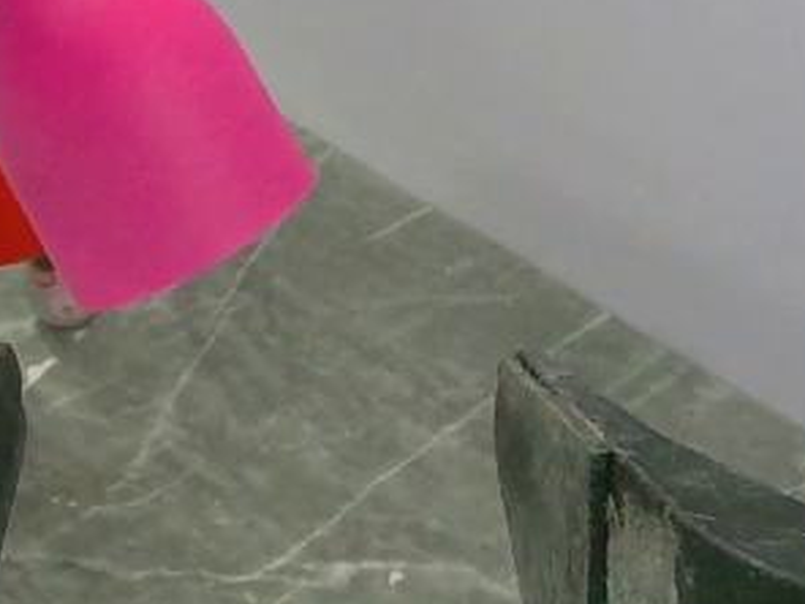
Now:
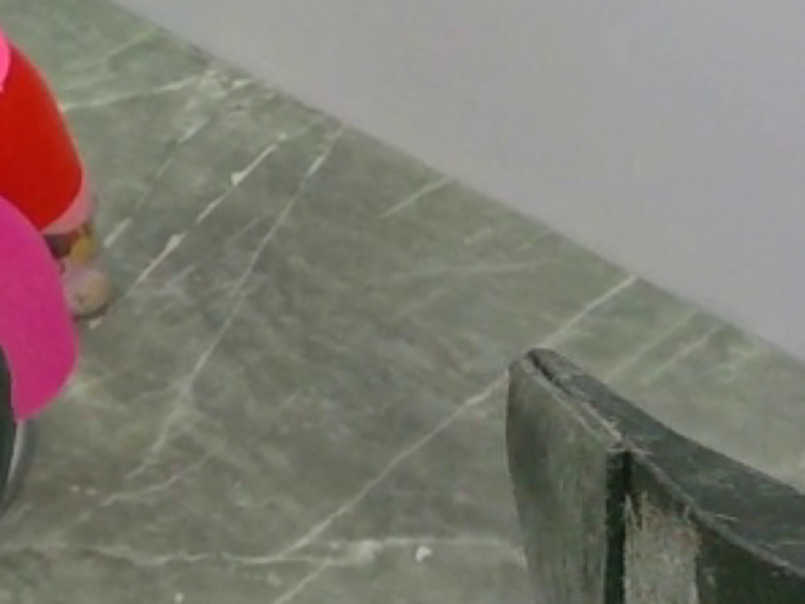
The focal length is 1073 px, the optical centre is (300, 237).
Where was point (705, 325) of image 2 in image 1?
[673, 364]
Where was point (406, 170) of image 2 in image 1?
[391, 196]
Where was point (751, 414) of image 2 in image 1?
[714, 454]
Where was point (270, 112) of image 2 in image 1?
hidden
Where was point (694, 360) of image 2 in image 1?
[663, 399]
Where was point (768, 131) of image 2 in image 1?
[747, 187]
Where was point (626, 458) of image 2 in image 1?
on the gripper
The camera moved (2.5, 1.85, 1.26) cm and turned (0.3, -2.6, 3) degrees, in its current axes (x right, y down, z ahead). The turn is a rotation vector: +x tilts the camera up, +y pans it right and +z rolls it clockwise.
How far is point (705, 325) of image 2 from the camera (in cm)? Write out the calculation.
Same point in image 1: (673, 364)
Lens distortion: small
Corrected for the turn = (673, 364) rotated by (-0.3, 2.6, -3) degrees = (735, 351)
Parallax in x = 735 − 705 = 30 px
Pixels from centre = 735 − 300 = 435 px
Depth = (focal length × move right − pixels from centre × move ahead) / parallax = (1073 × 2.5 − 435 × 1.26) / 30 = (2682.5 − 548.1) / 30 = 2134.4 / 30 = 71.1 cm
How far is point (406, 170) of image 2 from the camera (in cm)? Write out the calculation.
Same point in image 1: (391, 196)
Lens distortion: small
Corrected for the turn = (391, 196) rotated by (-0.3, 2.6, -3) degrees = (438, 195)
Parallax in x = 438 − 406 = 32 px
Pixels from centre = 438 − 300 = 138 px
Depth = (focal length × move right − pixels from centre × move ahead) / parallax = (1073 × 2.5 − 138 × 1.26) / 32 = (2682.5 − 173.88) / 32 = 2508.62 / 32 = 78.4 cm
